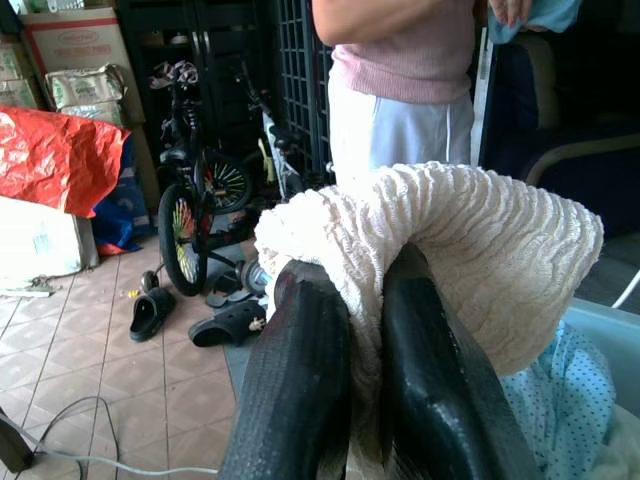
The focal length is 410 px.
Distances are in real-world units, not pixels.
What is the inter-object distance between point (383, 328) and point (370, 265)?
0.01 m

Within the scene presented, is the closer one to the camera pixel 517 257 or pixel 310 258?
pixel 310 258

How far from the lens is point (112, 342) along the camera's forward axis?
137.5 cm

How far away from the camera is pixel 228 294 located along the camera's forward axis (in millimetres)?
1522

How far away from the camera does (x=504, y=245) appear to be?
100 millimetres

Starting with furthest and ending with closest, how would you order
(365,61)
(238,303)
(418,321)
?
1. (238,303)
2. (365,61)
3. (418,321)

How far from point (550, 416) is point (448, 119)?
0.65m

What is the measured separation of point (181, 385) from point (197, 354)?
0.12 metres

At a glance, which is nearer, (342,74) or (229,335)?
(342,74)

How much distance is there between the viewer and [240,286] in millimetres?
1560

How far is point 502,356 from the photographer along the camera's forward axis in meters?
0.11

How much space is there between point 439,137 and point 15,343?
154.7cm

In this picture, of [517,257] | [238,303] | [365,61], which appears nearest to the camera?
[517,257]

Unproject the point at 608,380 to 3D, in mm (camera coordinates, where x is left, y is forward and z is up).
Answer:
(-265, 368, -131)

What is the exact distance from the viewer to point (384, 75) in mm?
787

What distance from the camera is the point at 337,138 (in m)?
0.89

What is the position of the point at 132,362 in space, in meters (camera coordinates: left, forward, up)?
(0.596, 1.286, -0.400)

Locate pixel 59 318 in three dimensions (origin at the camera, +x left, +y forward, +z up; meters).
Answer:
(0.975, 1.512, -0.305)

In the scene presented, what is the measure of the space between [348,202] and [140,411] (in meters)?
1.26

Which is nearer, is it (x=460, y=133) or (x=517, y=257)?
(x=517, y=257)

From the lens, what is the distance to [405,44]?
749mm

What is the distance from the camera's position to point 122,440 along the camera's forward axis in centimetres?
105.6
